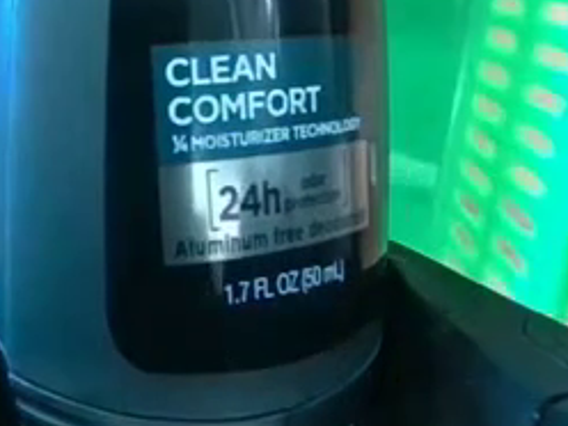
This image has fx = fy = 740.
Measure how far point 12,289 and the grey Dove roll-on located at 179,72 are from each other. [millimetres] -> Around 27 millimetres
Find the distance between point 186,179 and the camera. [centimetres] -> Around 6.8 centimetres
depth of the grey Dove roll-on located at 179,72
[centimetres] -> Around 6.6 centimetres
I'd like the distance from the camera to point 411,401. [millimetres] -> Around 87 millimetres
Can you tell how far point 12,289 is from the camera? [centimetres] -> Around 7.0 centimetres
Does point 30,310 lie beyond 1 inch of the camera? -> Yes
